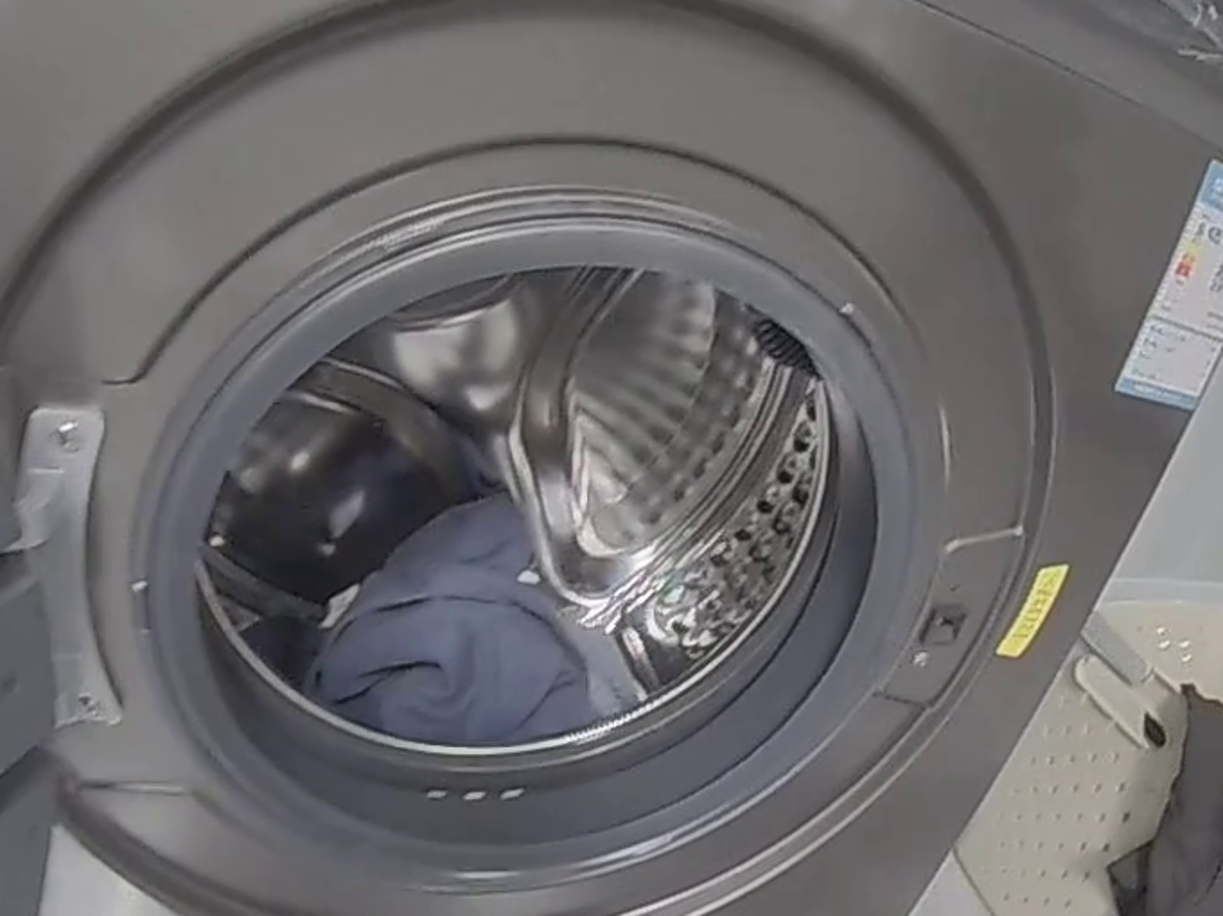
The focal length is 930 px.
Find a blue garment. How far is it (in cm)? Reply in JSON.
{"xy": [444, 647], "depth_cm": 49.5}
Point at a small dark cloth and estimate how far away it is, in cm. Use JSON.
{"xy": [1211, 895], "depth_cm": 68.4}
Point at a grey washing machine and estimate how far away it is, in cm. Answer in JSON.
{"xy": [552, 101], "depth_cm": 26.9}
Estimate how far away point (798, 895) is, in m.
0.526
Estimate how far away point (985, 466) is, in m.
0.401
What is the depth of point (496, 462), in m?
0.639
